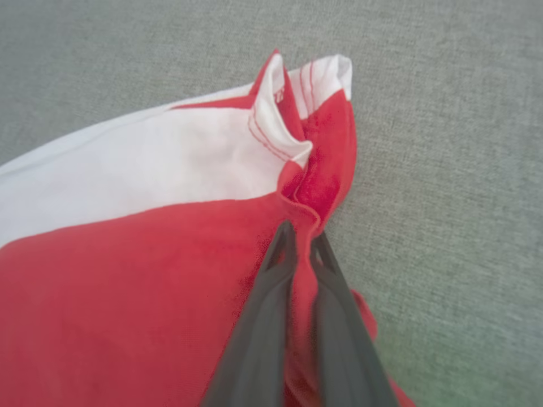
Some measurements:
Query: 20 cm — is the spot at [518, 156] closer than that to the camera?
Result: yes
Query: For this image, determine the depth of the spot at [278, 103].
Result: 10.5 cm
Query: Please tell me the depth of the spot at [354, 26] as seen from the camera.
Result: 12.4 cm
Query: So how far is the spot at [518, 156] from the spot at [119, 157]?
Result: 15.8 cm
